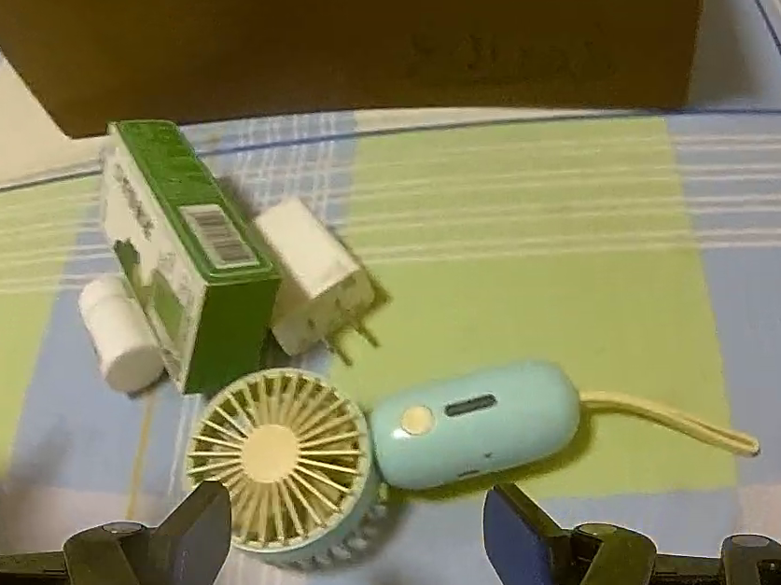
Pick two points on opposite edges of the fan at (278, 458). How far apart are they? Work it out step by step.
Real size ~ 6.6 cm
Opposite edges: (258, 373), (303, 564)
Size in the image = sqrt((303 - 258)**2 + (564 - 373)**2) = 196 px
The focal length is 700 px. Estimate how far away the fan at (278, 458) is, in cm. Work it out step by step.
Distance from the camera = focal length * real size / size in the image = 700 * 6.6 / 196 = 23.6 cm
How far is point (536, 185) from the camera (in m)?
0.289
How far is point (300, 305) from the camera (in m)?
0.257
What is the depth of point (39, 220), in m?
0.357
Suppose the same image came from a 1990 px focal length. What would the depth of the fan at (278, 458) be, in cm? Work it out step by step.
Distance from the camera = focal length * real size / size in the image = 1990 * 6.6 / 196 = 67.0 cm
